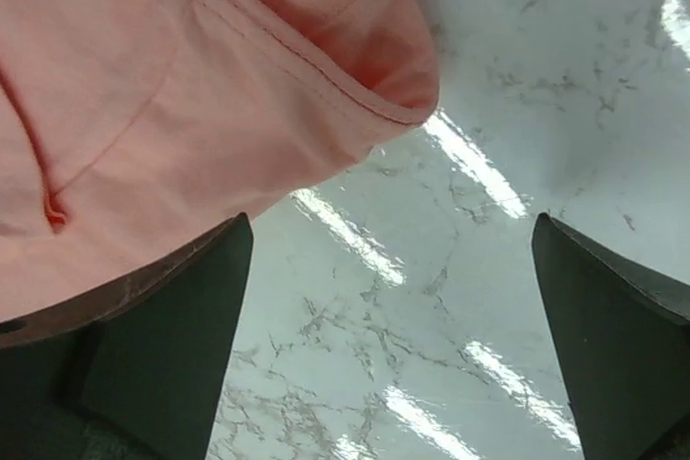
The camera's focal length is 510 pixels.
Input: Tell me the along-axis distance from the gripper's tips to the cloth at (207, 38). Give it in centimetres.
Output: Depth-wise, along the approach, the cloth at (207, 38) lies in front of the fingers by 5.4 cm.
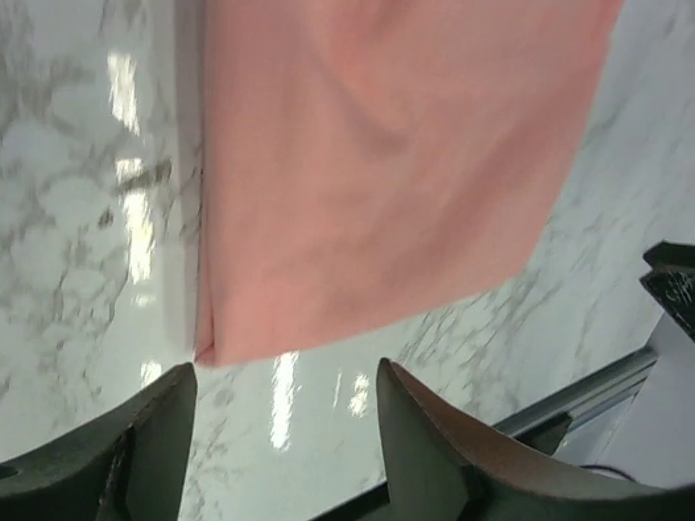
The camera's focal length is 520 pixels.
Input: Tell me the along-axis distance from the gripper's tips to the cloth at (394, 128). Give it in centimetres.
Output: Depth-wise, along the approach, the cloth at (394, 128) lies in front of the fingers by 13.9 cm.
